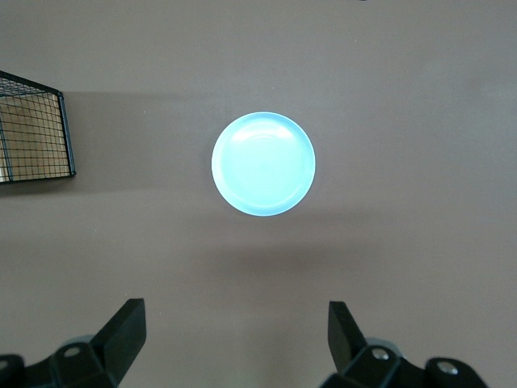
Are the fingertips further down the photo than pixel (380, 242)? Yes.
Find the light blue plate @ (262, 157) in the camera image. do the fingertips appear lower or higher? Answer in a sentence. In the camera image, the fingertips appear lower than the light blue plate @ (262, 157).
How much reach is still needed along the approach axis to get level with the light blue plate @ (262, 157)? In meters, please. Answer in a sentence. Measured along the approach axis, the fingertips are short of the light blue plate @ (262, 157) by 0.409 meters.
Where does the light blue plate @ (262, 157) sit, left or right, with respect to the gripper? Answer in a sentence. From the hand's current position, the light blue plate @ (262, 157) is to the right.
